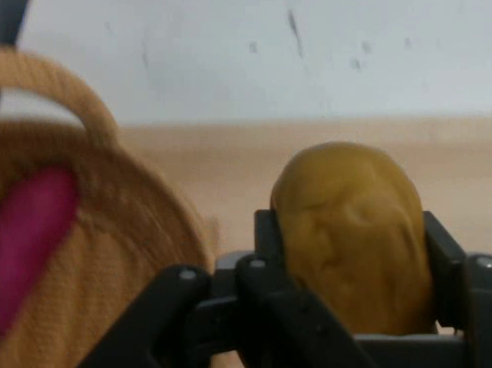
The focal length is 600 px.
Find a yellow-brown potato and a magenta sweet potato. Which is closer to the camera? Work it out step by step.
Yellow-brown potato: at (354, 233), depth ~ 15.0 cm
Magenta sweet potato: at (20, 244), depth ~ 35.5 cm
Depths: 15.0 < 35.5
Closer to the camera: yellow-brown potato
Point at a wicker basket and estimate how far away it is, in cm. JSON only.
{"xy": [125, 244], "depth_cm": 38.2}
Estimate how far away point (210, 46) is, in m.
0.457
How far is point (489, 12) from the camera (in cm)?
44.7
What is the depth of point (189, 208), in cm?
32.1
